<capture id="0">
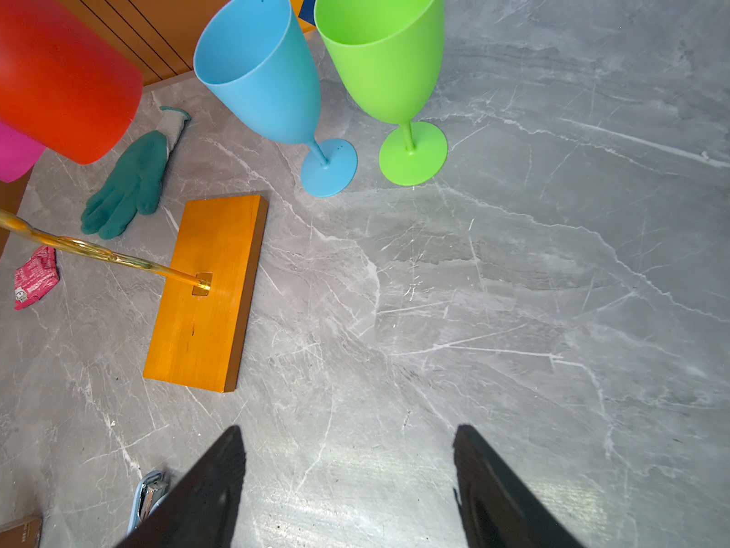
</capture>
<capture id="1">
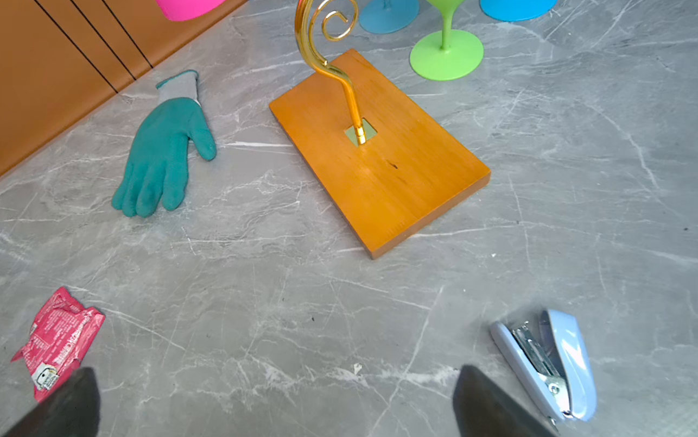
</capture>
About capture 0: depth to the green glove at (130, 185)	449 millimeters
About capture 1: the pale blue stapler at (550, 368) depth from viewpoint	269 millimeters
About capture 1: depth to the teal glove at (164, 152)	413 millimeters
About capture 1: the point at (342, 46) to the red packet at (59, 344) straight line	451 millimeters
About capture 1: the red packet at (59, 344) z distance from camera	333 millimeters
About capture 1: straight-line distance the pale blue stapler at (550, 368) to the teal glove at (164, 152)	411 millimeters
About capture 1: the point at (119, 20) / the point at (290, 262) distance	457 millimeters
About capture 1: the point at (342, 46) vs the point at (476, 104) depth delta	73 millimeters
